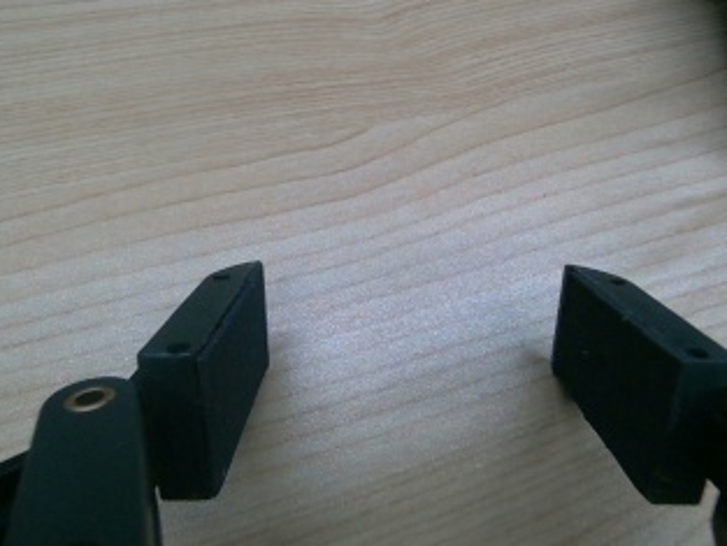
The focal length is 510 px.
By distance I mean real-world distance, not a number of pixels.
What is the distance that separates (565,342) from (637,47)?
12.2 cm

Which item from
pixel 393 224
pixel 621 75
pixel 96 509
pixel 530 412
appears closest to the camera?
pixel 96 509

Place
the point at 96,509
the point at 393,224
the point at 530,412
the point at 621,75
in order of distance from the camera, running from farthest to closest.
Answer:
the point at 621,75 > the point at 393,224 > the point at 530,412 > the point at 96,509

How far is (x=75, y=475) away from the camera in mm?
52

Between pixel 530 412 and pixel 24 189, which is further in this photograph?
pixel 24 189

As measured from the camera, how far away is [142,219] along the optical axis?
12.9 centimetres

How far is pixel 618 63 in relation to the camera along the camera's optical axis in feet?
0.515

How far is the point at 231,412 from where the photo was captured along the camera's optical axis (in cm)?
7.5

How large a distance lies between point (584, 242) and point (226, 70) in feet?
0.380

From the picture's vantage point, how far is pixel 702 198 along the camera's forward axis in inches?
5.20

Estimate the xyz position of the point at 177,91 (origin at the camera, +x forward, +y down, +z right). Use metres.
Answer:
(0.151, -0.054, -0.056)

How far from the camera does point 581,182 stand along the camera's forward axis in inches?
5.32

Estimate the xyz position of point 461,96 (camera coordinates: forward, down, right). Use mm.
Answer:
(150, -53, 29)

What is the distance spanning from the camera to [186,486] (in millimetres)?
69

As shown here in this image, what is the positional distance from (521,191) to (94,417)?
0.366ft

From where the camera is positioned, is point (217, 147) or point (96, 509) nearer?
point (96, 509)

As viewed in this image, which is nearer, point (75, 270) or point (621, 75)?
point (75, 270)

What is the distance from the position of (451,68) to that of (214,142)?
7.5cm

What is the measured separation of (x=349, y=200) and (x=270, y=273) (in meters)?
0.028

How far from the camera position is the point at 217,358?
0.069 metres

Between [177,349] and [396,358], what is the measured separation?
0.185ft

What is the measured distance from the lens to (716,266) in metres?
0.122

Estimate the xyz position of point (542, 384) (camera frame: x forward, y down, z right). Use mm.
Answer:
(109, 24, 39)
